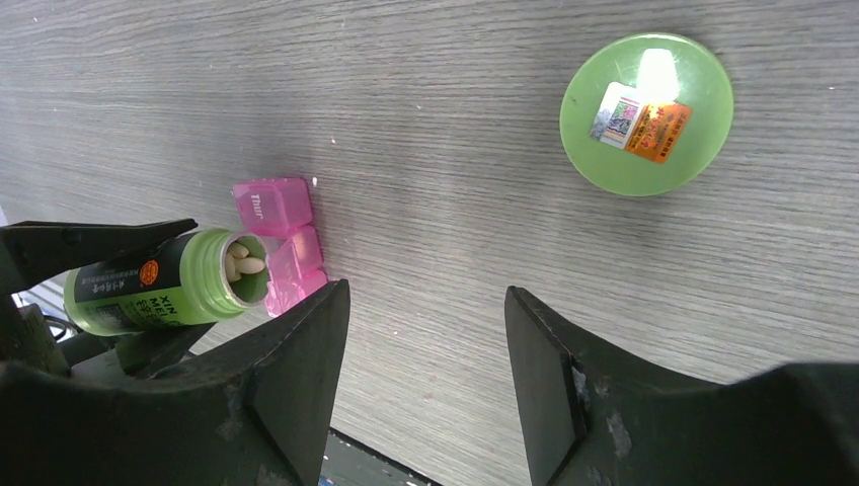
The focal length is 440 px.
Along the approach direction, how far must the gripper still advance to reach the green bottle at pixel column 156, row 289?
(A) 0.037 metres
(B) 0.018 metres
A

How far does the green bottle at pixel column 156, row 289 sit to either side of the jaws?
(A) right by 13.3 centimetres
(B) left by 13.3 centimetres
B

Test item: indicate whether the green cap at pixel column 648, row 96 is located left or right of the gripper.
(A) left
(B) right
B

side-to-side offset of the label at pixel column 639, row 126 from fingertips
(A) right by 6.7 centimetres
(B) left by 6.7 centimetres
A

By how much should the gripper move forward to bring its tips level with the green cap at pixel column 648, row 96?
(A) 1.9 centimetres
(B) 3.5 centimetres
B

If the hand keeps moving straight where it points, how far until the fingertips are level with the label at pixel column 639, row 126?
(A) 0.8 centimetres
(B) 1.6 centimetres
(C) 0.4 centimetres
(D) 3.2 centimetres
D

